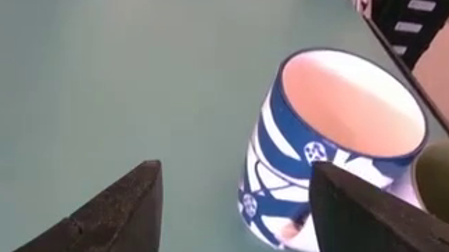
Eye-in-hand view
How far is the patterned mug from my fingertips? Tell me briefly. The patterned mug is located 11.5cm from the end effector's fingertips.
